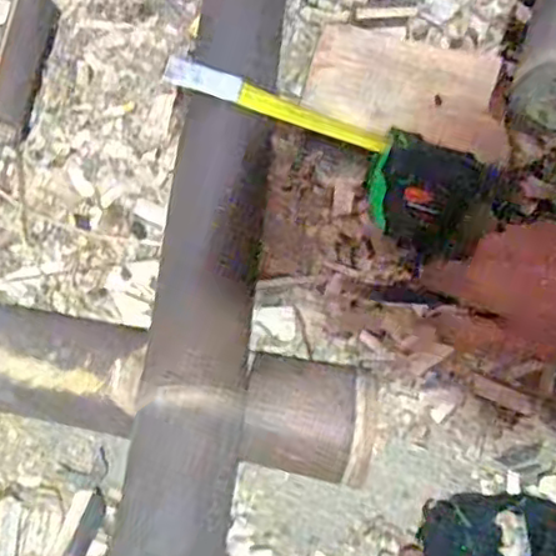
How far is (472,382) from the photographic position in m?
0.59

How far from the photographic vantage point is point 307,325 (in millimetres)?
586

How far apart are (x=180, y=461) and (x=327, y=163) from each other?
0.28m

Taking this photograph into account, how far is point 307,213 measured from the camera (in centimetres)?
62.2

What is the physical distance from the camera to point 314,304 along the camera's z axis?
0.59 meters

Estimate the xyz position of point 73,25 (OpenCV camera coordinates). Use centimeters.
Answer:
(-18.9, -23.3, 65.8)

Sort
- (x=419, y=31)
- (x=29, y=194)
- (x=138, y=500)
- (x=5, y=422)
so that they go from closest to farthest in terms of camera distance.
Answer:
(x=138, y=500) < (x=5, y=422) < (x=29, y=194) < (x=419, y=31)

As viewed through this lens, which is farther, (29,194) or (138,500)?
(29,194)

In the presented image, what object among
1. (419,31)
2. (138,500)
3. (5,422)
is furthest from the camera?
(419,31)

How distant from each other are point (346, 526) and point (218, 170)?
292 millimetres

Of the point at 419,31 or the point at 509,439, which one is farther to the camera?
the point at 419,31

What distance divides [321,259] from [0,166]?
28.4 centimetres

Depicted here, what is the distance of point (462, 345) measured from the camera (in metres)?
0.60

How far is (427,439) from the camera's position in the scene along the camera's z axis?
58.0cm

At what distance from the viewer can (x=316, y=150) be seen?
624 mm

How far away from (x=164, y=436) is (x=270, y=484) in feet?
0.42

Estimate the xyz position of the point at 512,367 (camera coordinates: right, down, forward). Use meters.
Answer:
(0.176, 0.067, 0.594)

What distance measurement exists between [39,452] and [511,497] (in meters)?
0.35

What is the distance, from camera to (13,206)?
1.965ft

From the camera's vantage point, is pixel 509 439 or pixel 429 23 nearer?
pixel 509 439

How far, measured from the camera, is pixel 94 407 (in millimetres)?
521

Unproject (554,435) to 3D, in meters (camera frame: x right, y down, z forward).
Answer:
(0.201, 0.115, 0.584)

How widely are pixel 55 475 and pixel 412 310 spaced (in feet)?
0.99
